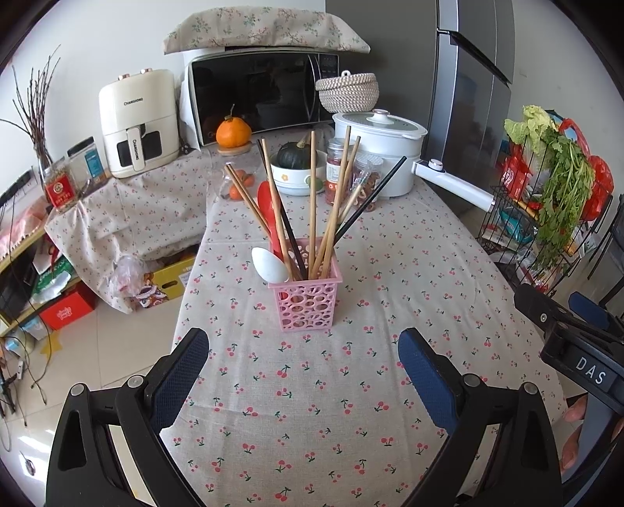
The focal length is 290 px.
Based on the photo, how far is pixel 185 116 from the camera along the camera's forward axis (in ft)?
1.707

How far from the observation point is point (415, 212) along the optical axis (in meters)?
0.526

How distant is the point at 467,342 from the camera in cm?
28.4

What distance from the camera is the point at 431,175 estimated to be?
47.0 cm

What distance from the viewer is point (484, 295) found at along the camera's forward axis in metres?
0.343

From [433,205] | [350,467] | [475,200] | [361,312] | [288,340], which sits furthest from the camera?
[433,205]

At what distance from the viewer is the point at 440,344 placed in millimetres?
288

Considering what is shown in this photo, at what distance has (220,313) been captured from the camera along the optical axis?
33.8 cm

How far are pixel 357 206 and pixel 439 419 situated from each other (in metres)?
0.505

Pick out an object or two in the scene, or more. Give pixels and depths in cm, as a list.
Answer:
- cherry-print tablecloth [351,390]: 25.5 cm
- pink perforated basket [308,298]: 27.2 cm
- white spoon [269,265]: 21.6 cm
- red spoon [267,211]: 27.8 cm
- air fryer [137,121]: 42.7 cm
- microwave [257,94]: 53.3 cm

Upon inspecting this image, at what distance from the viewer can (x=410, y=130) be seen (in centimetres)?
44.0

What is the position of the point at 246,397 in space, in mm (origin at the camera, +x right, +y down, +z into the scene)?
(-70, 159, 248)

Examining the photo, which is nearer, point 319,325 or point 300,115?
point 319,325

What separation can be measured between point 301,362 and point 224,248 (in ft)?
0.859

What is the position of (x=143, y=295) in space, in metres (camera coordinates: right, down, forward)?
(-0.532, 0.107, 0.657)

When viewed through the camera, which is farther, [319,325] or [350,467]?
[319,325]

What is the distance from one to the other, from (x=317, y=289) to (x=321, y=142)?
69.6 cm

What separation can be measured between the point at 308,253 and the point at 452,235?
364 millimetres
